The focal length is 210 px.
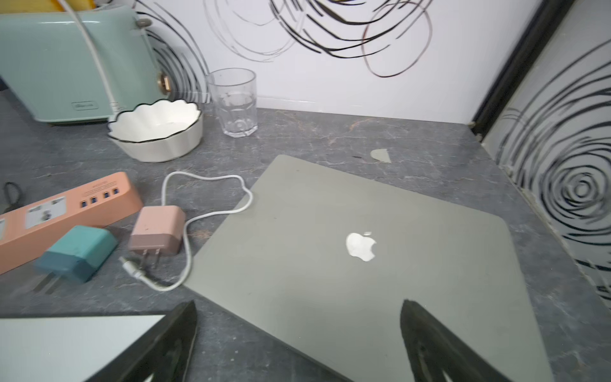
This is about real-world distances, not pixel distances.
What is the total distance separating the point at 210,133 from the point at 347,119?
279mm

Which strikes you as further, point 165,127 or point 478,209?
point 165,127

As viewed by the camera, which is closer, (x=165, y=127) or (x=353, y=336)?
(x=353, y=336)

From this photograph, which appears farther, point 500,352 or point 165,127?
point 165,127

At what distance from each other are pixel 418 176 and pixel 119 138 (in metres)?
0.47

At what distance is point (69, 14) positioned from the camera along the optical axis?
0.32 metres

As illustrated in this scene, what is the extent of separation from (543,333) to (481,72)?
1.415 ft

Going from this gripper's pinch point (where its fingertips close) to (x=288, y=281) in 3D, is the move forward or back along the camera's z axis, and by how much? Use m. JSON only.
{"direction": "forward", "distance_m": 0.107}

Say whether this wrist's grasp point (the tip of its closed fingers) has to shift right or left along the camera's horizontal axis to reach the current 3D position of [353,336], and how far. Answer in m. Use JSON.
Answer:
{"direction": "right", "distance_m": 0.043}

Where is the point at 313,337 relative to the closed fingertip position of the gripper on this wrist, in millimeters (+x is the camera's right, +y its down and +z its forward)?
(11, 59, 76)

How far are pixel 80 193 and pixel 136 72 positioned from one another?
24.5 cm

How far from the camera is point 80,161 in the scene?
0.35 m

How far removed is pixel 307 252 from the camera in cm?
22.2

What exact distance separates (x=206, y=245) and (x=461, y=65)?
21.21 inches

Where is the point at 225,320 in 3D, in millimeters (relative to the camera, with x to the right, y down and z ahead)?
(-67, 109, 191)

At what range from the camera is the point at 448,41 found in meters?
0.40

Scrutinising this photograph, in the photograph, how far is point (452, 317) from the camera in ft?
0.60

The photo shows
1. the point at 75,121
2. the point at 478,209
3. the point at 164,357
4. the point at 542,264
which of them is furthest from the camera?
the point at 75,121

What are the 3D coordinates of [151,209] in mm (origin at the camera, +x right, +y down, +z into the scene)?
(-164, 20, 237)

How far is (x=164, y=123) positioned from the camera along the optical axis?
0.41 m

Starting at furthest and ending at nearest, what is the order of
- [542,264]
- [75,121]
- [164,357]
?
1. [75,121]
2. [542,264]
3. [164,357]

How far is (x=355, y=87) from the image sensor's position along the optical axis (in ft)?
1.55

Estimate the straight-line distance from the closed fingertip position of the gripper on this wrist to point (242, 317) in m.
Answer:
0.11

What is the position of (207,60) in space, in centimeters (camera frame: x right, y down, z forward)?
(-21.2, -27.8, 48.9)

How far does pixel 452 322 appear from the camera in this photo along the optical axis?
0.589 ft

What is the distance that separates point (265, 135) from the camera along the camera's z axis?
40.4cm

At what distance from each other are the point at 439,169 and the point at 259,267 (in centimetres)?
30.7
